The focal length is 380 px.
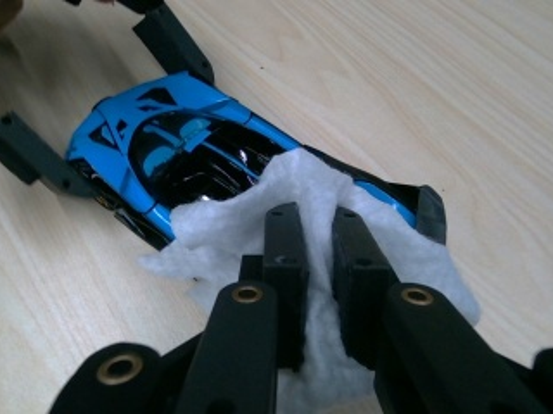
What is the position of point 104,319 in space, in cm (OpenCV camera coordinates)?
(-6.1, 4.0, 13.2)

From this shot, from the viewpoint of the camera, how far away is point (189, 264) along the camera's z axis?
0.108 meters

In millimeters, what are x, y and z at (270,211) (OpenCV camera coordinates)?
(-2, 1, 96)

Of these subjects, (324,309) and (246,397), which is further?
(324,309)

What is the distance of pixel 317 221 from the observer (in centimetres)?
9.7

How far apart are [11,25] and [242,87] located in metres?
0.140

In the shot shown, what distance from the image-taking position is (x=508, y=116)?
0.192 metres

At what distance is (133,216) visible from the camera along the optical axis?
0.139 metres

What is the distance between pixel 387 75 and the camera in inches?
8.02

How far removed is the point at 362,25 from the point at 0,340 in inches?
9.25

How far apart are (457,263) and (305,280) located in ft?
0.333

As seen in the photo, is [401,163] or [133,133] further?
[401,163]

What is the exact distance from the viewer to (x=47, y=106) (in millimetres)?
181

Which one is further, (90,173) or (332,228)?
(90,173)

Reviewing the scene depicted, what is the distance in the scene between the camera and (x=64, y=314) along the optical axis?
0.133 m

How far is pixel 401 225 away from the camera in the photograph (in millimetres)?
102

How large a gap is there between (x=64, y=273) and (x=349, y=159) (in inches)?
5.01

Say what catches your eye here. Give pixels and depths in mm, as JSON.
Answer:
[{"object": "white wipe", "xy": [235, 225], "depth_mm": 103}]
